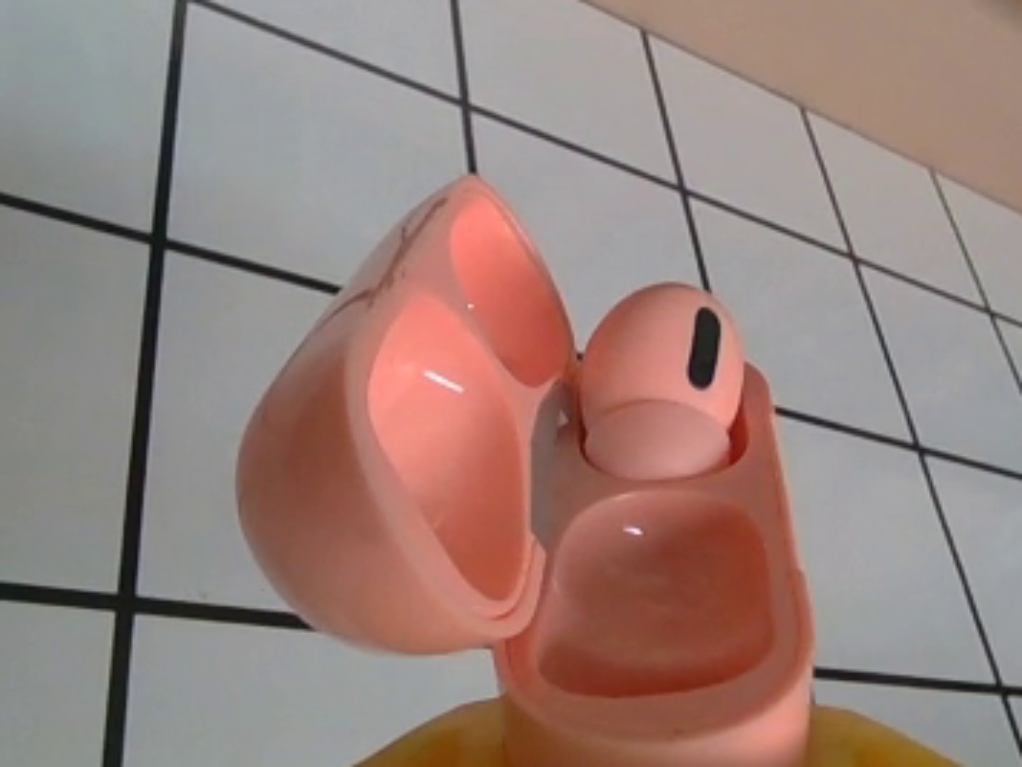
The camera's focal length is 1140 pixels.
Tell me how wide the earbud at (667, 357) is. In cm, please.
1.5 cm.
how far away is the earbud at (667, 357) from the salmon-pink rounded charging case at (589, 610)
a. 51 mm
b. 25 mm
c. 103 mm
b
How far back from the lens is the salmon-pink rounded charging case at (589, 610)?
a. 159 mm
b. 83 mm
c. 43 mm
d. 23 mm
b
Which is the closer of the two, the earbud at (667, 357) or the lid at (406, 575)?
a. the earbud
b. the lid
b
